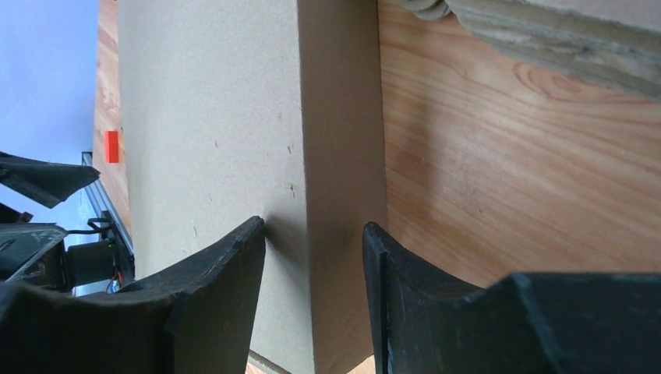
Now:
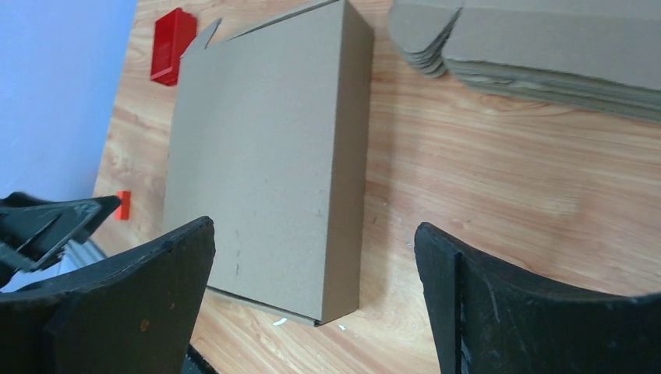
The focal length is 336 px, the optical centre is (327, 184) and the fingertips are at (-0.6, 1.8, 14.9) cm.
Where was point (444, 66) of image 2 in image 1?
[446, 6]
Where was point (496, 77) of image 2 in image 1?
[539, 38]
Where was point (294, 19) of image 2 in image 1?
out of view
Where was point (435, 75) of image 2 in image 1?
[433, 16]
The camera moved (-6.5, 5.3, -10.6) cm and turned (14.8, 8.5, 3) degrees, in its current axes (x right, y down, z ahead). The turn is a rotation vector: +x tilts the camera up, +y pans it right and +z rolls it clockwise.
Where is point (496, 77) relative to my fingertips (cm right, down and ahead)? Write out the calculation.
In image 1: (539, 38)
Lens distortion: small
Corrected for the turn = (539, 38) rotated by (-14.8, -8.5, -3) degrees = (458, 131)
Parallax in y = 131 - 77 = 54 px
Pixels from centre = 131 - 184 = -53 px
Depth = (focal length · move down - pixels from centre · move ahead) / parallax = (336 · 5.3 - (-53) · (-10.6)) / 54 = (1780.8 - 561.8) / 54 = 1219 / 54 = 22.6 cm
Right of the camera ≈ 11.5 cm
Down from the camera ≈ -7.3 cm
Offset = (right, down, depth) - fingertips = (11.5, -7.3, 22.6) - (-0.6, 1.8, 14.9) = (12.1, -9.1, 7.7) cm
Between the fingers? no
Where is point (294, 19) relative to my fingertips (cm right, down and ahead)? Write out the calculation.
In image 1: out of view, so can't triangulate
Depth by eye ≈ 29.1 cm
Right of the camera = (x - centre x) · depth / focal length = (294 - 327) · 29.1 / 336 = -2.9 cm
Down from the camera = (y - centre y) · depth / focal length = (19 - 184) · 29.1 / 336 = -14.3 cm
Offset = (right, down, depth) - fingertips = (-2.9, -14.3, 29.1) - (-0.6, 1.8, 14.9) = (-2.3, -16.1, 14.2) cm
Between the fingers? no
